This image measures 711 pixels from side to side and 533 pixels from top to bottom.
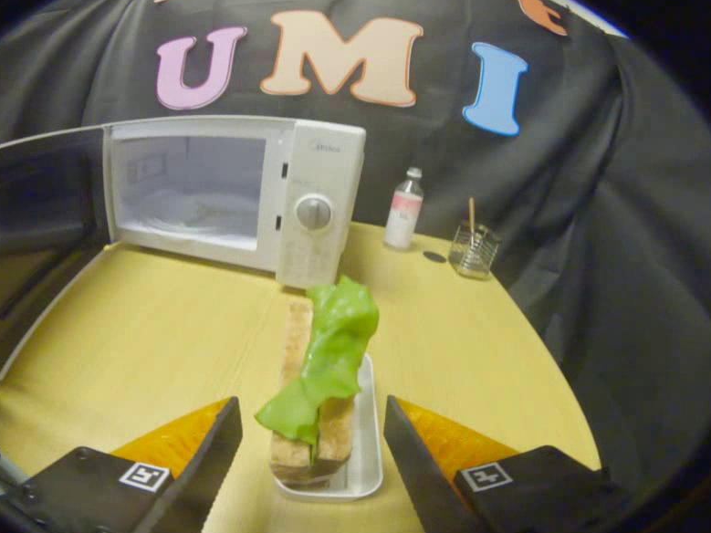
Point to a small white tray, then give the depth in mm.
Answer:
(370, 468), 185 mm

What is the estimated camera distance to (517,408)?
0.288 metres

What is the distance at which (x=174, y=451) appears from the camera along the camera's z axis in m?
0.072

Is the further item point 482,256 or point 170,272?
point 482,256

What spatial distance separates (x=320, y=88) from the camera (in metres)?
0.570

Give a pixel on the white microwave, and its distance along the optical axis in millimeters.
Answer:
[315,213], 352 millimeters

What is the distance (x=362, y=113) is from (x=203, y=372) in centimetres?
66.7

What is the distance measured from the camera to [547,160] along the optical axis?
62.3 cm

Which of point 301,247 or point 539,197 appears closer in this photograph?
point 301,247

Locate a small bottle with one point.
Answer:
(404, 209)

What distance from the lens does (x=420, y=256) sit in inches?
26.21

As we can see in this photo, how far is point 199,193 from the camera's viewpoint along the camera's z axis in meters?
0.530

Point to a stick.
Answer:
[472, 216]

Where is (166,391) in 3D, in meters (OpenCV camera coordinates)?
(-0.178, 0.136, 0.213)

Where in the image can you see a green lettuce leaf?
[324,368]

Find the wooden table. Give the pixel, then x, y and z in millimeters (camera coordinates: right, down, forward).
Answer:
(141,332), at (-250, 87, 269)

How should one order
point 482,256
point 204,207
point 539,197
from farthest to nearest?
1. point 539,197
2. point 482,256
3. point 204,207

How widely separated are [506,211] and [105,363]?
90.8cm

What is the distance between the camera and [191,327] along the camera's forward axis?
11.94 inches

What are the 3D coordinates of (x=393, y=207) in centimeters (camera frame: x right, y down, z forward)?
(8.6, -14.6, 62.6)

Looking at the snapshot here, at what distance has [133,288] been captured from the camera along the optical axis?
33.1 centimetres

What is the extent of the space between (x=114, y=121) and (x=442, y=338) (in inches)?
42.08

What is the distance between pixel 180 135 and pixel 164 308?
0.279 meters
